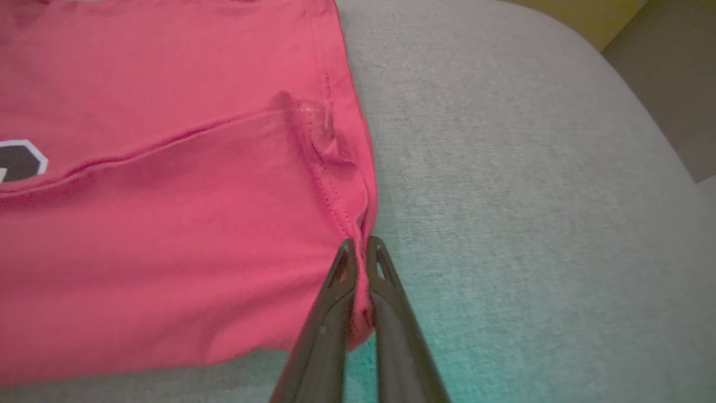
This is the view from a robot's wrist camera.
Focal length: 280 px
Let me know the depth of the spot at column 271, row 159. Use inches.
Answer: Around 4.5 in.
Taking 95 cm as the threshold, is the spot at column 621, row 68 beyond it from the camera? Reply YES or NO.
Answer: NO
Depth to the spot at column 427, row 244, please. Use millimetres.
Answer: Its depth is about 122 mm.
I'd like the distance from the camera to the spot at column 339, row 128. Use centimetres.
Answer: It's about 12.6 cm away.
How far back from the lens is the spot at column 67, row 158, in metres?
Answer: The depth is 0.108 m.
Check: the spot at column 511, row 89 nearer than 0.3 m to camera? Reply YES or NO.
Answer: YES
